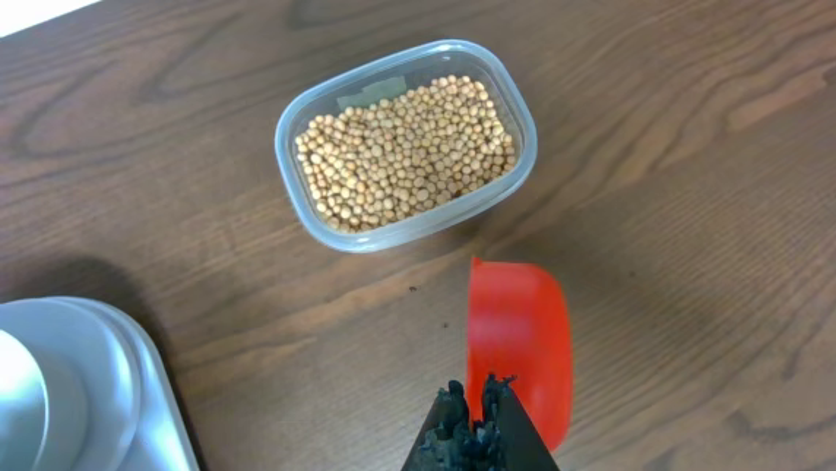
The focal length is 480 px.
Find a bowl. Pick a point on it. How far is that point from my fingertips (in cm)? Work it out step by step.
Where the fingertips would meet: at (462, 435), depth ≈ 9.5 cm
Bowl: at (404, 72), depth ≈ 32.0 cm
Ahead = object depth - fingertip depth = 32.0 - 9.5 = 22.5 cm
Right of the fingertips ≈ -4.0 cm
Down from the fingertips ≈ -16.2 cm
Total distance = √(ahead² + right² + down²) = √(22.5² + (-4.0)² + (-16.2)²) = 28.0 cm
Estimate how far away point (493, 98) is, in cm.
32.7
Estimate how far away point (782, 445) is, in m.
0.329
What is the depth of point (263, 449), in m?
0.322
